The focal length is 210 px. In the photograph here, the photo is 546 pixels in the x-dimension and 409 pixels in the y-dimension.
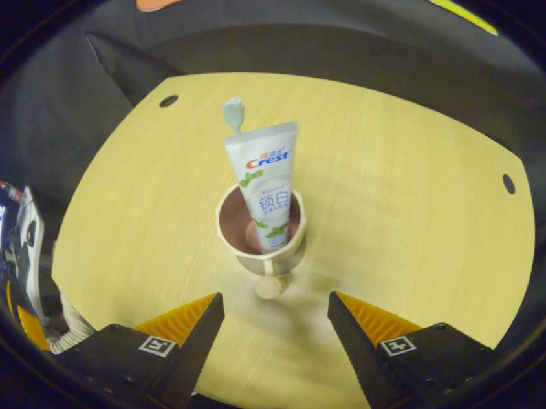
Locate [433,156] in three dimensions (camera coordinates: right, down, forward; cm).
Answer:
(31.6, -11.1, 30.8)

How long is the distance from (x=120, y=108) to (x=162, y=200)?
1.587 feet

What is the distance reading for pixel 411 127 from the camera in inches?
13.25

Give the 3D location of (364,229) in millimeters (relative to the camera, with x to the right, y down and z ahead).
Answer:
(131, 40, 275)

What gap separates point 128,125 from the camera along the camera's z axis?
0.423 meters

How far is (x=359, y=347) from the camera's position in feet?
0.247

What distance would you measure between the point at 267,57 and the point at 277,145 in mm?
415

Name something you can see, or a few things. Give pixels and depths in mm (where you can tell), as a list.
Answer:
- white toothpaste (265, 183): 158 mm
- pale green toothbrush (233, 113)
- beige cup (252, 261)
- wooden table (406, 215): 275 mm

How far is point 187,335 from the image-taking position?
82 millimetres

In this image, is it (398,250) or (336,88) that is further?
(336,88)

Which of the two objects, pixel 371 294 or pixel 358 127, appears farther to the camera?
pixel 358 127

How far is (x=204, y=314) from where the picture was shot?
4.31 inches

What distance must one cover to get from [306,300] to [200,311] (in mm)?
177

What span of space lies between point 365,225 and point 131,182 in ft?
1.432

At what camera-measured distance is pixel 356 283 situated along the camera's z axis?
24.8cm

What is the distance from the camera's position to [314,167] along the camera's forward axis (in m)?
0.319

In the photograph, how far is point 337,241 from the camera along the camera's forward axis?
0.273m

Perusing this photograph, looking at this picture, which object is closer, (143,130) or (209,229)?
(209,229)
